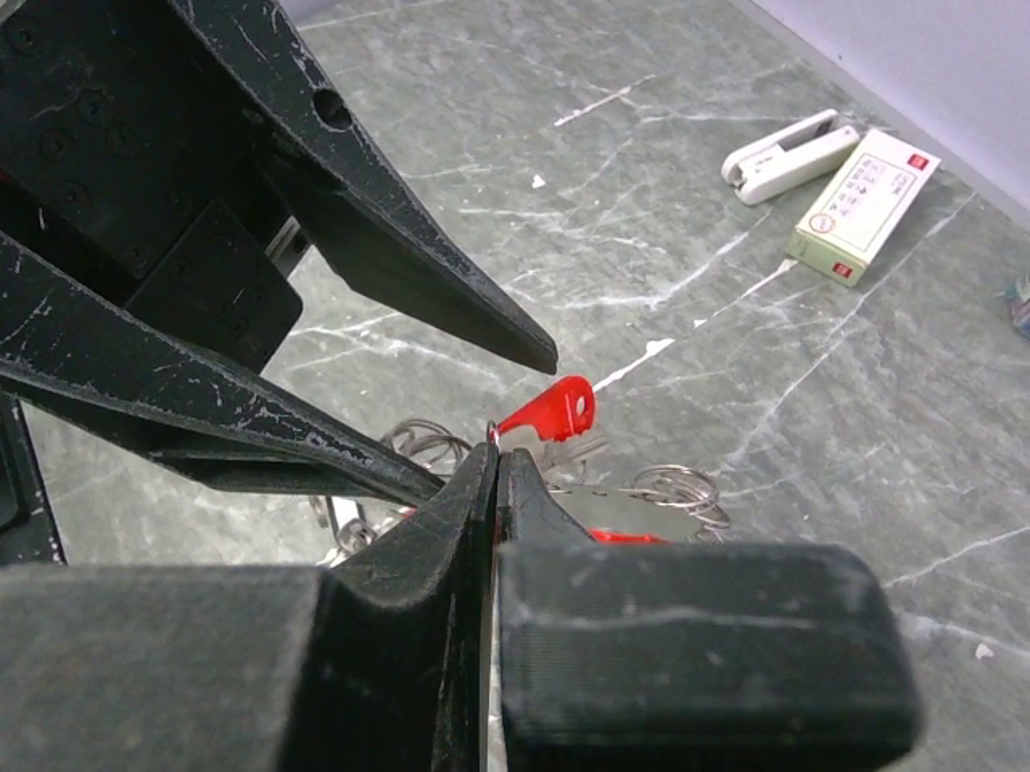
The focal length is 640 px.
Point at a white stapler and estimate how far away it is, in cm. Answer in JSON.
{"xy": [810, 148], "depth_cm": 48.2}
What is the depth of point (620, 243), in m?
0.493
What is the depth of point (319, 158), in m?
0.137
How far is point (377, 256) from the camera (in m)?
0.162
